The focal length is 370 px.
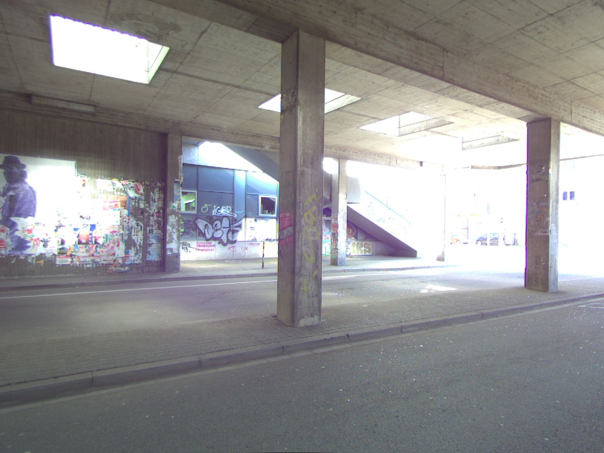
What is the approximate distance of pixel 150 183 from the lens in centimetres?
1200

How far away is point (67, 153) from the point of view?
1076 cm

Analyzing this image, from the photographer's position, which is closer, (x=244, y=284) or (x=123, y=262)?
(x=244, y=284)

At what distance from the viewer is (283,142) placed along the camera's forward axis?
17.5 feet

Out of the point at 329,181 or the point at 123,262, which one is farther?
the point at 329,181

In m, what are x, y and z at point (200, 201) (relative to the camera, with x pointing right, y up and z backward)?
(-4.53, 1.09, -16.41)

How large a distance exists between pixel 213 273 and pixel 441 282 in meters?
6.93

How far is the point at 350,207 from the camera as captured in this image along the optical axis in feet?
62.0

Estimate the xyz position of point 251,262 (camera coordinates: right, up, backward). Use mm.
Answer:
(-2093, -1423, -15341)

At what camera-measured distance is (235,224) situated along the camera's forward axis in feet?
56.9

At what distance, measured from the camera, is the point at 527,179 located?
937cm

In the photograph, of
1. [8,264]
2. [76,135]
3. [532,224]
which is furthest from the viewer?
[76,135]

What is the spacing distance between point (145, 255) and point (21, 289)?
3717 millimetres

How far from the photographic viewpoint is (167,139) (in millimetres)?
12133

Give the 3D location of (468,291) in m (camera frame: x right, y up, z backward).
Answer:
(3.66, -1.39, -8.27)

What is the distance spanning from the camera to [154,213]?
12.1 m

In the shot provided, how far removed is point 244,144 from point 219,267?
14.8 ft

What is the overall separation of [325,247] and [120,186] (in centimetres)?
1129

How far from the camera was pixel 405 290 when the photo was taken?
8947 mm

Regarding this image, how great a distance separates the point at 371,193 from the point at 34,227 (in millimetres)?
14510

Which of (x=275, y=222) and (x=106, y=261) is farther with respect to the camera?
(x=106, y=261)

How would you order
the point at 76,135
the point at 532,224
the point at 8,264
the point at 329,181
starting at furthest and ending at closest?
1. the point at 329,181
2. the point at 76,135
3. the point at 8,264
4. the point at 532,224

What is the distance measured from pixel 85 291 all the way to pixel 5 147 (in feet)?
16.3
